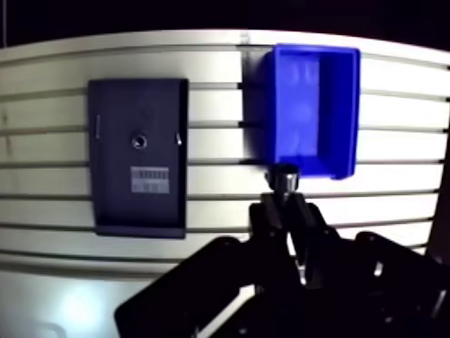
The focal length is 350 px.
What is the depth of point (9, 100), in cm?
42.1
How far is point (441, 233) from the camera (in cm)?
150.1
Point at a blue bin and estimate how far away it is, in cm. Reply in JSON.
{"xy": [342, 109], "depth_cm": 40.2}
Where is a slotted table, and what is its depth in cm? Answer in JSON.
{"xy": [22, 217], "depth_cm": 46.7}
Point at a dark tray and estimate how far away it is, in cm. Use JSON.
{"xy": [115, 193], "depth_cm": 45.6}
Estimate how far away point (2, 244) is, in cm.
47.8
